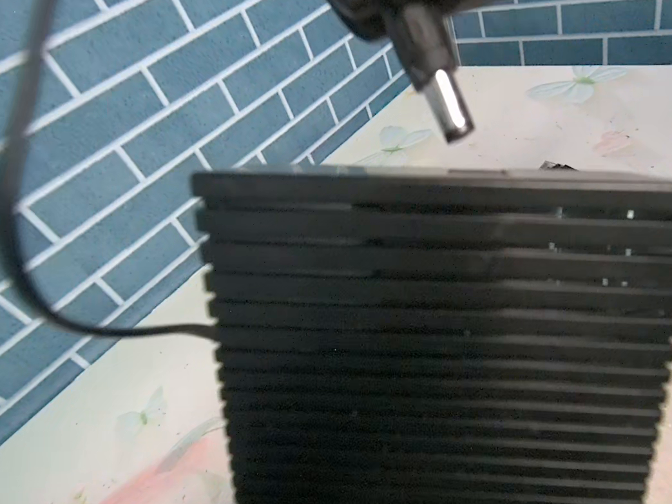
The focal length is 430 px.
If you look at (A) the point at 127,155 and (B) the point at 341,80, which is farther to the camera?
(B) the point at 341,80

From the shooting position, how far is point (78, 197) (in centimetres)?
47.2

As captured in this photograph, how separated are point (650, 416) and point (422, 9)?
66 millimetres

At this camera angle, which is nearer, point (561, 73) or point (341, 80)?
point (561, 73)

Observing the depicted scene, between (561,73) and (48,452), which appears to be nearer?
(48,452)

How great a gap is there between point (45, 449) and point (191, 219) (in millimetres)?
244

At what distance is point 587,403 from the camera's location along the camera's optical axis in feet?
0.177

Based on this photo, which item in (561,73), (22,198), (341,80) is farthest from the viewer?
(341,80)

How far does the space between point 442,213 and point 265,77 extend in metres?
0.548

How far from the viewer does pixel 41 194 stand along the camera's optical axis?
455mm

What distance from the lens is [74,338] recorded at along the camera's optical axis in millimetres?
493

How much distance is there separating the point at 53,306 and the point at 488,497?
0.505 metres

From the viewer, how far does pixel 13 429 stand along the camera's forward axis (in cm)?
47.7

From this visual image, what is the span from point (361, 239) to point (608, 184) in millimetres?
32

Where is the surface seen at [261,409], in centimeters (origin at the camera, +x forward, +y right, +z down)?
(6.7, -1.0, 2.2)

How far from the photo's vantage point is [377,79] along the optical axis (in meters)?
0.675

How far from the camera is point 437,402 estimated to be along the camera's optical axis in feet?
0.194

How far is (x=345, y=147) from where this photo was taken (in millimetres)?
603

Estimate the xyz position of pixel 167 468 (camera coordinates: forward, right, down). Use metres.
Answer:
(0.337, -0.118, 0.150)

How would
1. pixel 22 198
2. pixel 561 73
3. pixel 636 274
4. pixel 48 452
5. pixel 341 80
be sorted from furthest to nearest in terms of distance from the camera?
pixel 341 80, pixel 561 73, pixel 22 198, pixel 48 452, pixel 636 274

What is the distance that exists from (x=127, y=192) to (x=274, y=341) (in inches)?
18.79

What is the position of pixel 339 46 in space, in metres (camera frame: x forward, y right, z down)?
(0.621, 0.013, -0.254)

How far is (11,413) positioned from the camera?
1.550 ft
